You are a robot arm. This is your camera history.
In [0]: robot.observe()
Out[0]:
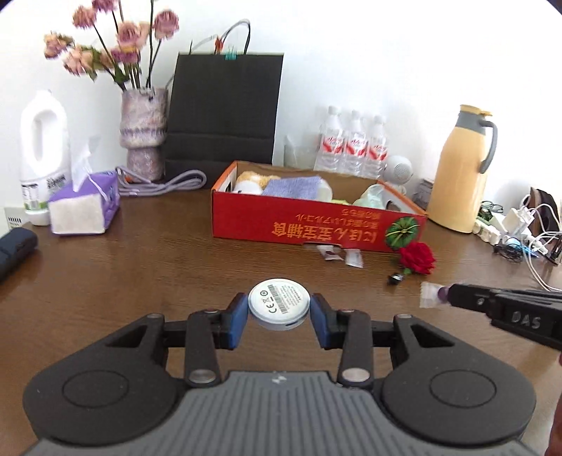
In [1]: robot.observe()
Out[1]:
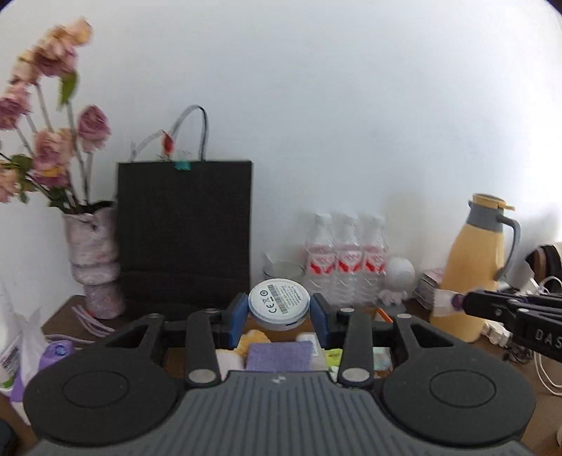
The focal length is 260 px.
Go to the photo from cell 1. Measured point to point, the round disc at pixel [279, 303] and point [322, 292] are 0.43 m apart.
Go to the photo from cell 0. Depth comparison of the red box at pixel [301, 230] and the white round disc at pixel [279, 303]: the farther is the red box.
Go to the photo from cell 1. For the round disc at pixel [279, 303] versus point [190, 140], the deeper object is point [190, 140].
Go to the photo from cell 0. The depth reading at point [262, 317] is 0.13 m.
